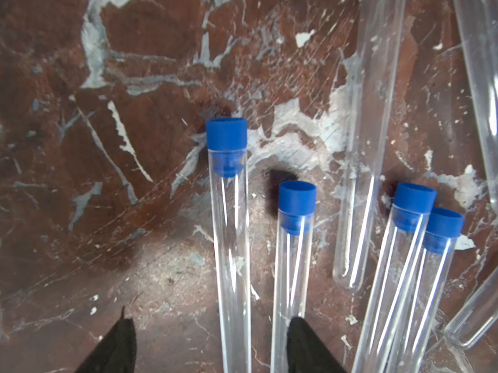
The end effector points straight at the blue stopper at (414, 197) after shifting 9.5 cm to the right and 2.5 cm up.
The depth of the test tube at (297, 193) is 10.9 cm.
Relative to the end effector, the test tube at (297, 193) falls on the right.
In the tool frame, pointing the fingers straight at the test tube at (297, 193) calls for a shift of 3.5 cm to the right and 3.5 cm up.
